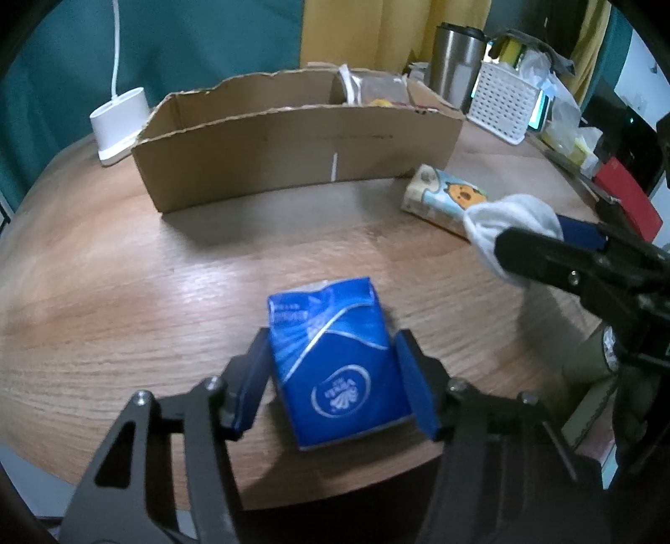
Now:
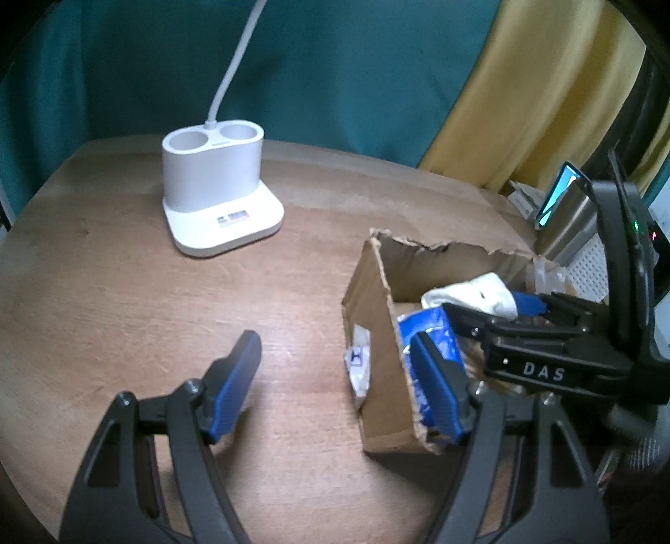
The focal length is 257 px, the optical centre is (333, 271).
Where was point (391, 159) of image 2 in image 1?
hidden
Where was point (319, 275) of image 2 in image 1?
hidden
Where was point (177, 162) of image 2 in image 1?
[98, 122]
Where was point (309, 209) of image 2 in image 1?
hidden
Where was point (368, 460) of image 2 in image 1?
[164, 220]
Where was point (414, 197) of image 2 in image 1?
hidden
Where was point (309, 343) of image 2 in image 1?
hidden
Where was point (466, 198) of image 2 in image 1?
hidden
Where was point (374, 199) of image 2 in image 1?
hidden
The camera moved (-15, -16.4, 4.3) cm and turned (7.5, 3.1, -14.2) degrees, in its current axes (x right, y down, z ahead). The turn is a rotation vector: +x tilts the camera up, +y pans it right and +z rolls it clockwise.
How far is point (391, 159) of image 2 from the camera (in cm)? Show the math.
In image 1: hidden, so can't triangulate
Estimated depth ≈ 39.6 cm
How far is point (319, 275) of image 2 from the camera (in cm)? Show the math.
In image 1: hidden, so can't triangulate
Estimated depth ≈ 20.5 cm
